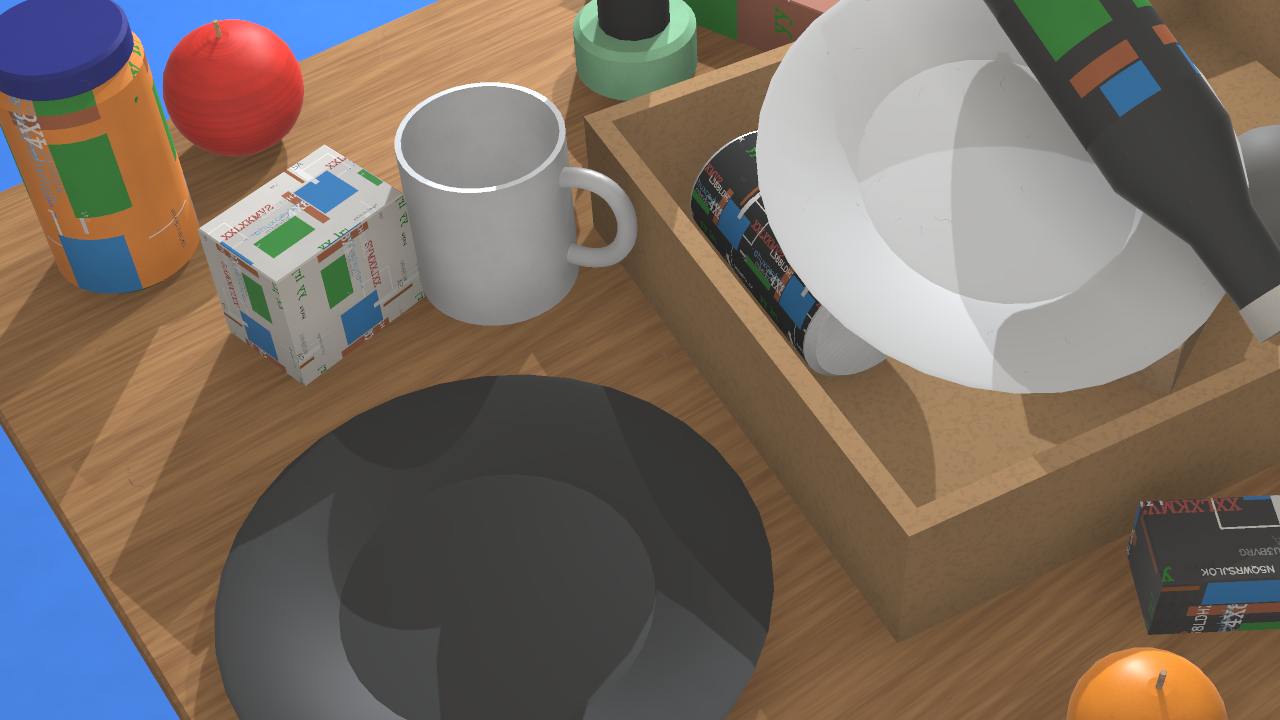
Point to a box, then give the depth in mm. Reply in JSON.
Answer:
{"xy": [313, 263], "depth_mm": 813}

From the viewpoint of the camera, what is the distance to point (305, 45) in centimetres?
231.6

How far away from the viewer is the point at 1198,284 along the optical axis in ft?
2.581

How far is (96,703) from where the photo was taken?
1627 mm

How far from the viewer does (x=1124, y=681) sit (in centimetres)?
65.5

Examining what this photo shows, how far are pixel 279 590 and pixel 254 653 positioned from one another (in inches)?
1.35

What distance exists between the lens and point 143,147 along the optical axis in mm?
849

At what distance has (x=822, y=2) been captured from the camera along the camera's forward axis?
3.205ft

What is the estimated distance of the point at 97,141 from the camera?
828mm

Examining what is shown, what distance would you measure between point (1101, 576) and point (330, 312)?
38.1 centimetres

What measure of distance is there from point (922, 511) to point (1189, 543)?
0.120 metres

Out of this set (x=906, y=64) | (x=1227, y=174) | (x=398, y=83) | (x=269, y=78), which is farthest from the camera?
(x=398, y=83)

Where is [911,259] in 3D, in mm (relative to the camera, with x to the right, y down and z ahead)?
(125, -46, 795)

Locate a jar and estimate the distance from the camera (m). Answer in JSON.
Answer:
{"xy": [93, 145], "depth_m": 0.828}

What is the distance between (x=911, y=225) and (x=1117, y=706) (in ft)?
0.824

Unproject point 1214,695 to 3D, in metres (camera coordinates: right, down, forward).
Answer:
(0.218, 0.128, 0.657)

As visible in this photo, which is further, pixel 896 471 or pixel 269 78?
pixel 269 78

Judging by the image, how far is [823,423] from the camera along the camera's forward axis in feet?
2.370

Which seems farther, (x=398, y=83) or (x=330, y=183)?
(x=398, y=83)
